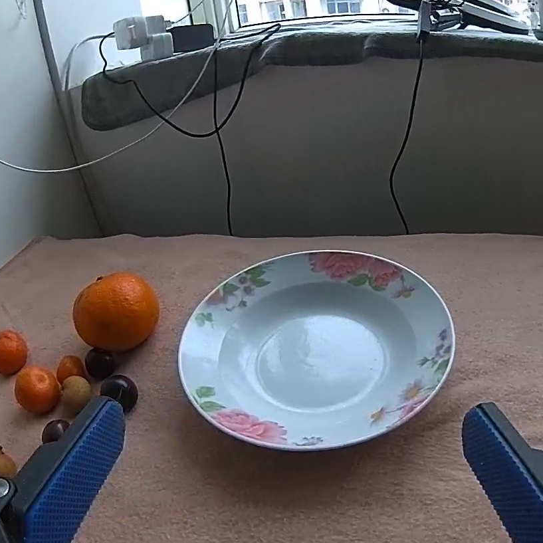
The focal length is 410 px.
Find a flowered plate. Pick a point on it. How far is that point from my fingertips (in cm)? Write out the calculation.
Where the fingertips would meet: pixel (293, 400), depth ~ 12.9 cm
Flowered plate: pixel (315, 348), depth ~ 28.3 cm
Ahead = object depth - fingertip depth = 28.3 - 12.9 = 15.4 cm
Right of the fingertips ~ 1.7 cm
Down from the fingertips ~ 0.6 cm
Total distance = sqrt(ahead**2 + right**2 + down**2) = sqrt(15.4**2 + 1.7**2 + 0.6**2) = 15.5 cm
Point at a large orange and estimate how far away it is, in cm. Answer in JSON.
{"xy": [115, 312], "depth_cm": 28.1}
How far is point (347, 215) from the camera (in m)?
0.53
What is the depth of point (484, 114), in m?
0.41
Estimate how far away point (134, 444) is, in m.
0.24
